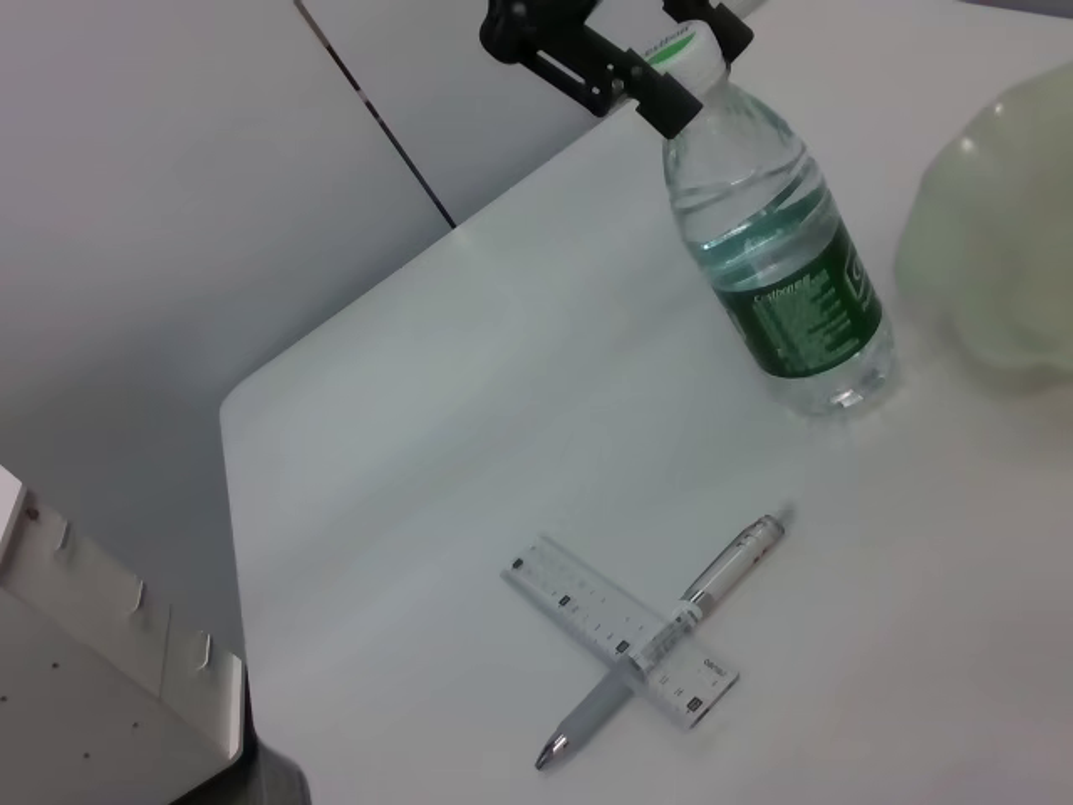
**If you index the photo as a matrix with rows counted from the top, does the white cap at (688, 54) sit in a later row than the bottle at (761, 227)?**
no

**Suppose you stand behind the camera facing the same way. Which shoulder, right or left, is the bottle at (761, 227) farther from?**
left

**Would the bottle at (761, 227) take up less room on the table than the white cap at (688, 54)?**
no

